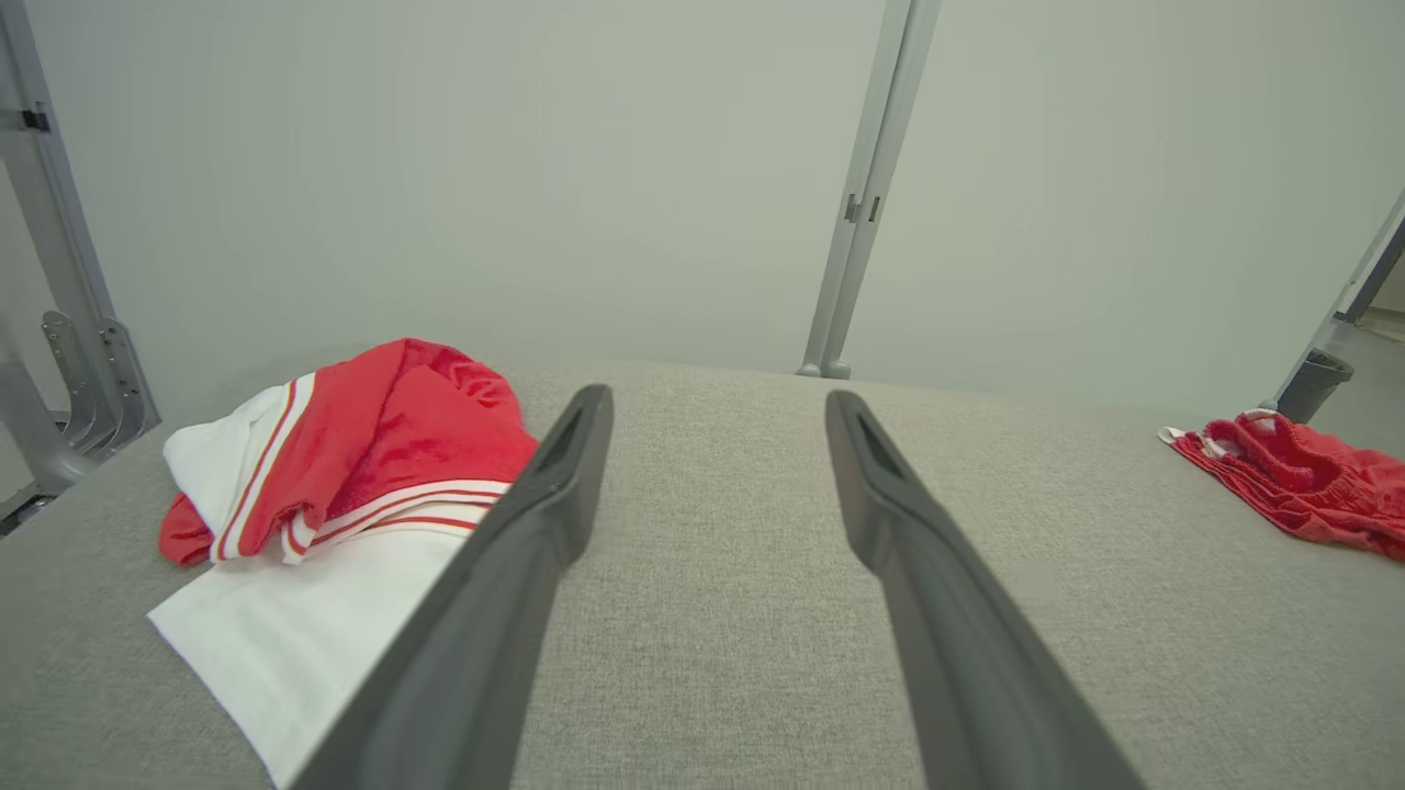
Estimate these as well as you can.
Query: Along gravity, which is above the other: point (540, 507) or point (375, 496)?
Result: point (540, 507)
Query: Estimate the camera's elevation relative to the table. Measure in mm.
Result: 214
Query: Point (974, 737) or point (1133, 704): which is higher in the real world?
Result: point (974, 737)
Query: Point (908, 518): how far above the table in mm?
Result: 165
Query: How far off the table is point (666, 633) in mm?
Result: 0
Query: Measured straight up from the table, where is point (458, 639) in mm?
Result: 158
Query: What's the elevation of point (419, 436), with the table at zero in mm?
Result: 31
